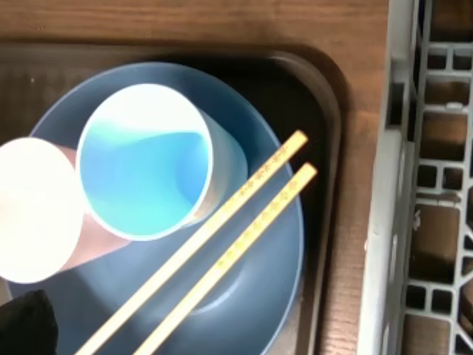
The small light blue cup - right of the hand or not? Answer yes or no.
no

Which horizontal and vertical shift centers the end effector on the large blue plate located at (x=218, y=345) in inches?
You'd go 1.3 inches to the left and 5.9 inches down.

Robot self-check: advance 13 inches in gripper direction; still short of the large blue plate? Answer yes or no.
no

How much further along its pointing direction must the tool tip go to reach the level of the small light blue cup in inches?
Roughly 7.5 inches ahead of the tips.

